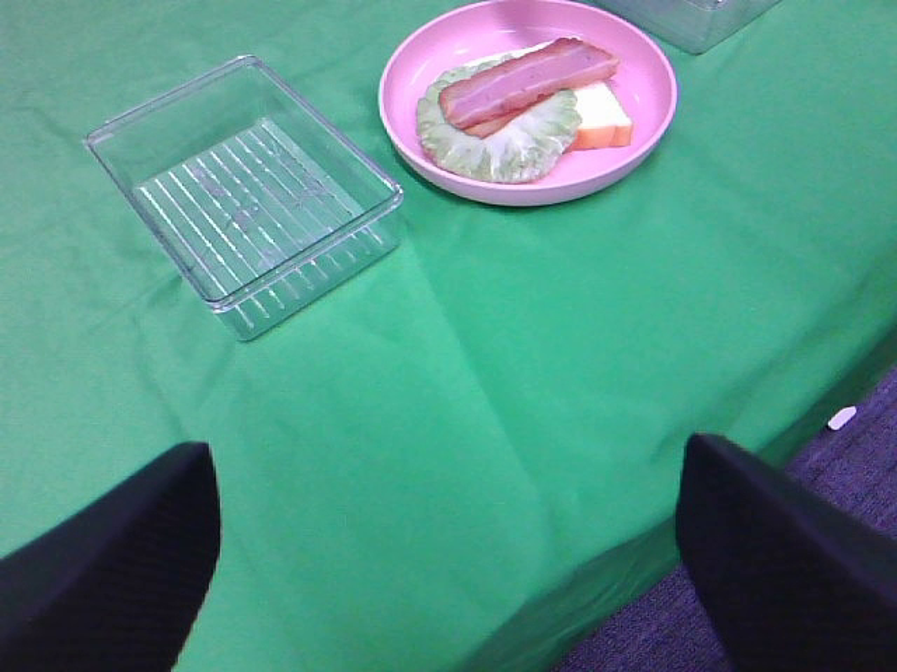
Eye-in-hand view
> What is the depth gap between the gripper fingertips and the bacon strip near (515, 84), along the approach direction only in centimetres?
Looks like 41.0 centimeters.
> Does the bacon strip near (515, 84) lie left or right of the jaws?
Right.
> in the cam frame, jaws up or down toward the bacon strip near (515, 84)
Nudge it up.
